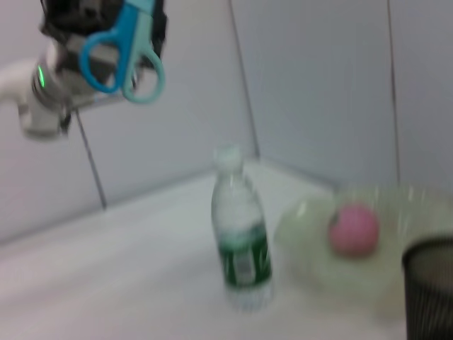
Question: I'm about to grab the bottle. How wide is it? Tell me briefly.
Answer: Somewhere near 2.2 inches.

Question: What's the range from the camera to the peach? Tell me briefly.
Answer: Roughly 21.0 inches.

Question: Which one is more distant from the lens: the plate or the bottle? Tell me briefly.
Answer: The plate is further.

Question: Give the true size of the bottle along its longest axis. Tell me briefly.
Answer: 7.4 inches or so.

